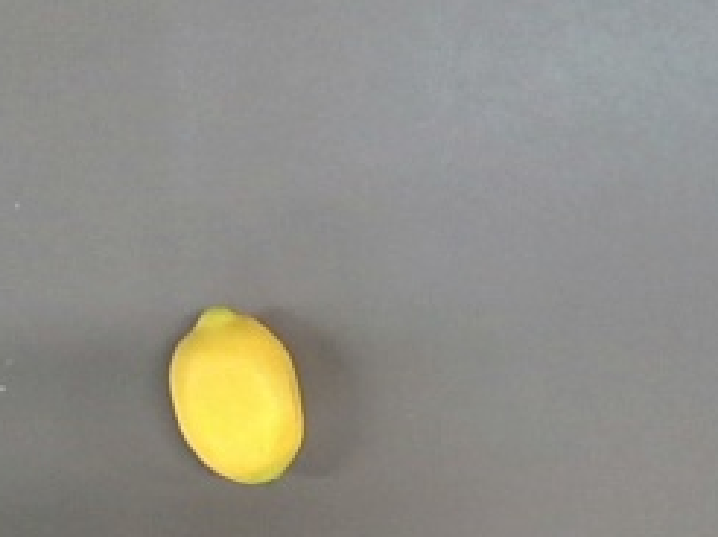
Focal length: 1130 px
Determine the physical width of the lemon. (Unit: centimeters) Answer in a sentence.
I'd estimate 6.3 cm.
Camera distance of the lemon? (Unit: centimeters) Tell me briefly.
Roughly 55.0 cm.
